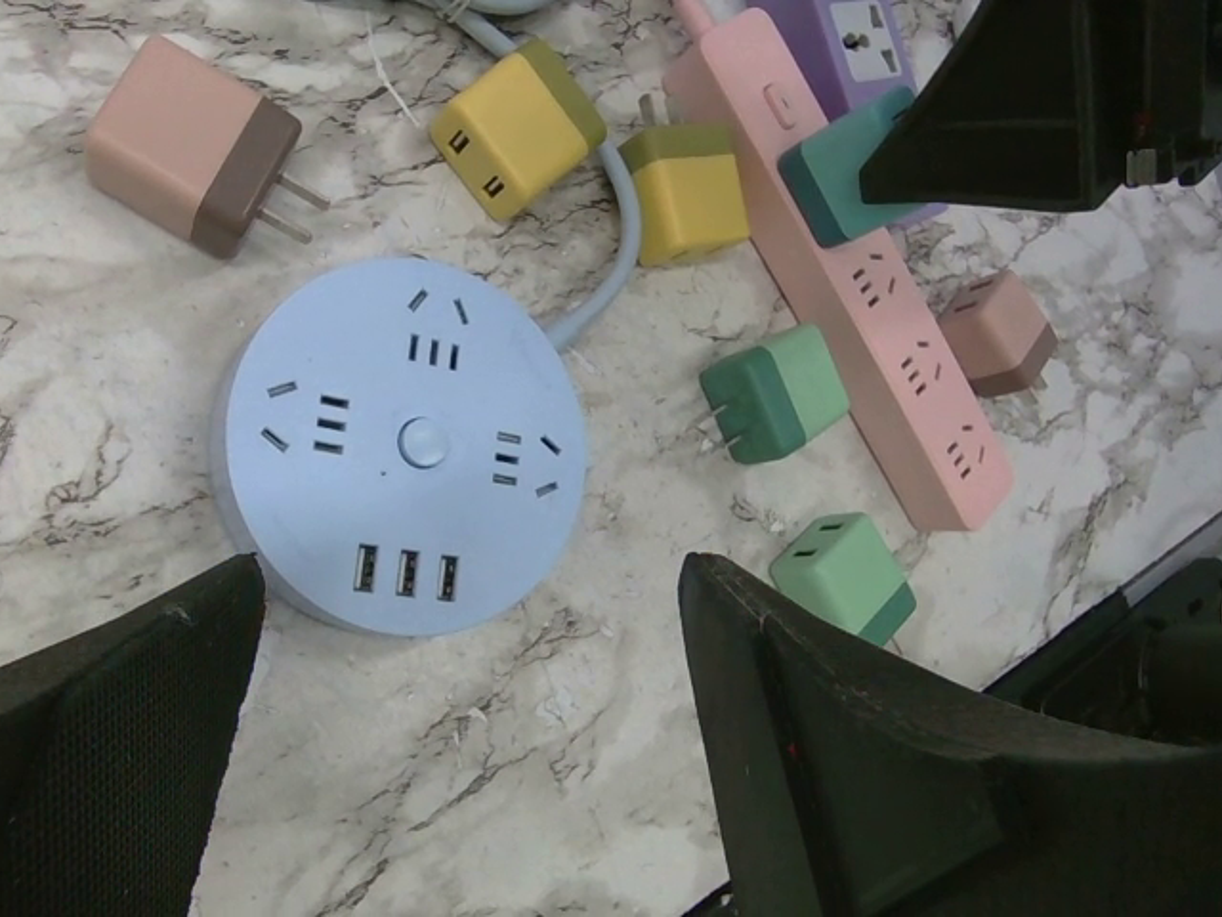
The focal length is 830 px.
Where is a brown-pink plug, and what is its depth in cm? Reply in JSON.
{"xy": [191, 142], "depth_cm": 21.5}
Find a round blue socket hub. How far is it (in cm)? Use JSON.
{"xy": [400, 459], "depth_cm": 23.0}
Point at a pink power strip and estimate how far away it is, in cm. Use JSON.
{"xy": [850, 287], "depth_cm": 32.4}
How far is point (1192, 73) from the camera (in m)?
0.19
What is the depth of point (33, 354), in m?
0.22
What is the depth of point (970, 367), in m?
0.39
